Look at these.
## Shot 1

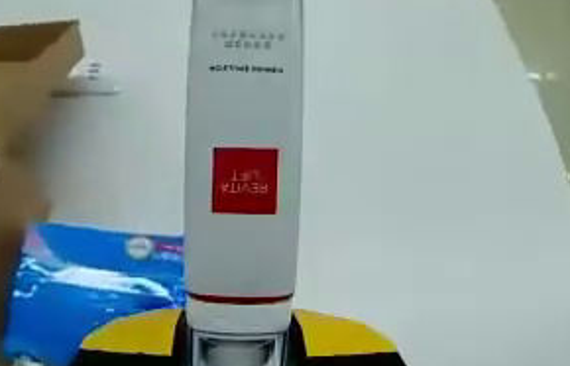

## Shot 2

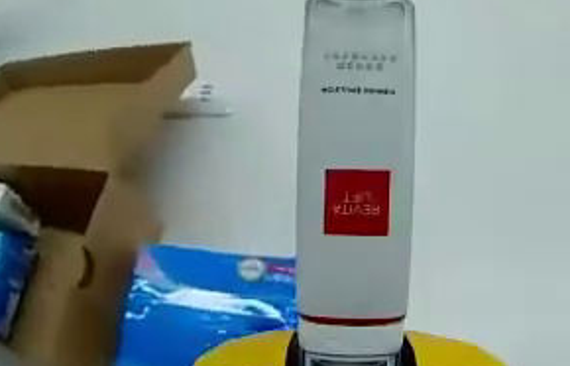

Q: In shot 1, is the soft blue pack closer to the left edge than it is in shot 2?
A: yes
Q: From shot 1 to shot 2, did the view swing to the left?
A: yes
